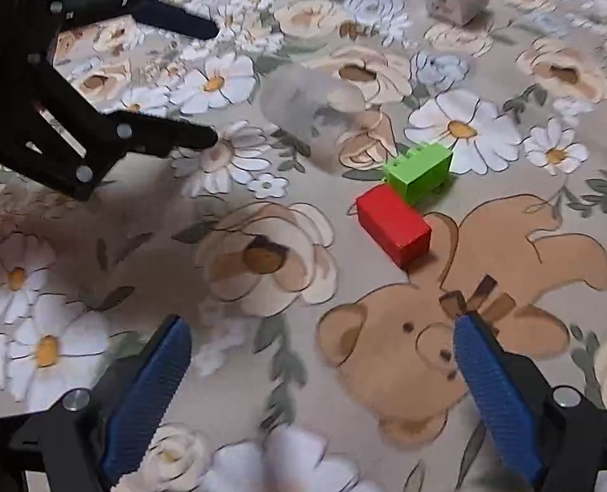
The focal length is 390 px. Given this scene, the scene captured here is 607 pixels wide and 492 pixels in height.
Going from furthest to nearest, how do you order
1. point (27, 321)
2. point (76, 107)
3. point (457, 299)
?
point (27, 321), point (457, 299), point (76, 107)

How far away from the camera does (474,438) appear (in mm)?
142

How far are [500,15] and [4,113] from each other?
41.8 cm

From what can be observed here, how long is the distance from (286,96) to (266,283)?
14.3 cm

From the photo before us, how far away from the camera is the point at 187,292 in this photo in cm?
19.9

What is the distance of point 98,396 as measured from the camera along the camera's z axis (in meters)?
0.080

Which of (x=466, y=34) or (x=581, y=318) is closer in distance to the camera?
(x=581, y=318)

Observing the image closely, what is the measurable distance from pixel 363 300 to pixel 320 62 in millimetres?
214

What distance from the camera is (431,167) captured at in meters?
0.206

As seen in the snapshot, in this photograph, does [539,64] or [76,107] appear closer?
[76,107]

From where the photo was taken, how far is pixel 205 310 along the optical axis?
0.191 meters

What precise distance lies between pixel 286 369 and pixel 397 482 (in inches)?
2.75

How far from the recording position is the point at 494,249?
0.625ft

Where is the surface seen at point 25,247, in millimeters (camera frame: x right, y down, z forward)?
(-205, 5, 235)

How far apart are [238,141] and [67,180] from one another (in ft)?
0.474

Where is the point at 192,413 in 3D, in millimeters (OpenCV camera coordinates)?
(-51, 76, 161)

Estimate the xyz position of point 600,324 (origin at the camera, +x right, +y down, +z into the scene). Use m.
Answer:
(0.149, 0.043, 0.153)

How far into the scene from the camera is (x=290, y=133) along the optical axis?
0.262 meters

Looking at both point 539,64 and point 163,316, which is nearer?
point 163,316

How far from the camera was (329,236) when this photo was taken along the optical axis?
0.209m

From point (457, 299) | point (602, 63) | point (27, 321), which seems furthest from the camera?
point (602, 63)

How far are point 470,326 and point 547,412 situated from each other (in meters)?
0.041

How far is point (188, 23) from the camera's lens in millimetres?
205
